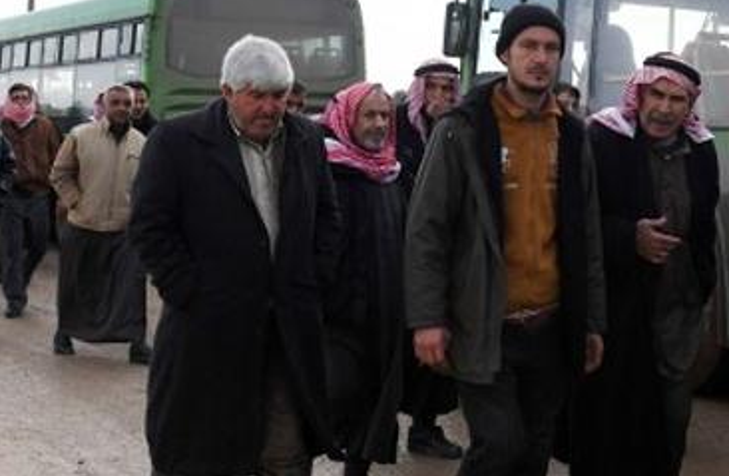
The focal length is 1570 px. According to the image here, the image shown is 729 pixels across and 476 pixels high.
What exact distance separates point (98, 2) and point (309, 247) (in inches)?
609

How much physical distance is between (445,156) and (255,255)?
0.68m

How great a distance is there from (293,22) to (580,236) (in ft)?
43.9

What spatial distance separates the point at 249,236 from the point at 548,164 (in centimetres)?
96

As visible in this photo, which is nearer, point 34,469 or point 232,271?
point 232,271

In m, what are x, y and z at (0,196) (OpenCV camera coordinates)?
(-2.72, -0.32, 12.08)

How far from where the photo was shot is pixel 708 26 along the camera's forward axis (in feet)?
28.2

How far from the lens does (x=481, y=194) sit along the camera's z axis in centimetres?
475

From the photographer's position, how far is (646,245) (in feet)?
17.3

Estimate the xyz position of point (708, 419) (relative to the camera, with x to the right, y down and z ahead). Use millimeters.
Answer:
(1901, 1007, 8591)

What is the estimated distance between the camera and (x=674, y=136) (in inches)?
218

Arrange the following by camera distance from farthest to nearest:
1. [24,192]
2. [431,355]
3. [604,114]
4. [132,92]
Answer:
[24,192]
[132,92]
[604,114]
[431,355]

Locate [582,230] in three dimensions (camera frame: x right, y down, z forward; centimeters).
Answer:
(68, -2, 489)

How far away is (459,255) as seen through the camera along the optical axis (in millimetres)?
4824

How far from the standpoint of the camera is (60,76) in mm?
21653

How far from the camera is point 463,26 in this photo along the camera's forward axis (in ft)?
36.6

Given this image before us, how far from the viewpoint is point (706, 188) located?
18.3 feet

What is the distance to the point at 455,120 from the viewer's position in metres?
4.81

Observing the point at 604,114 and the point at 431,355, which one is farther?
the point at 604,114

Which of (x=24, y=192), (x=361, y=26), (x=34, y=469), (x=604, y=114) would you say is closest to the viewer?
(x=604, y=114)

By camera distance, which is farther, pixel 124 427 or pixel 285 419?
pixel 124 427

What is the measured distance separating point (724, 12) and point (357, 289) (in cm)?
341

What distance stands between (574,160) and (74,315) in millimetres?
6368
